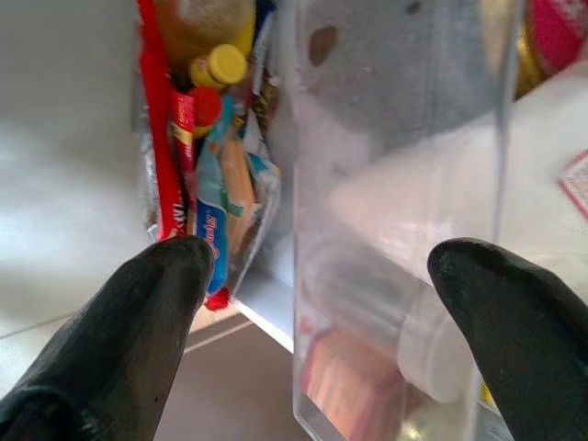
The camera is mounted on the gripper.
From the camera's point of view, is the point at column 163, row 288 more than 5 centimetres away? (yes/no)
yes
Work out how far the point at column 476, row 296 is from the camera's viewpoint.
8.1 centimetres
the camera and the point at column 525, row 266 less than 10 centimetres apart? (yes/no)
yes
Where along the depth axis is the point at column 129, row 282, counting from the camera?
6.7 centimetres
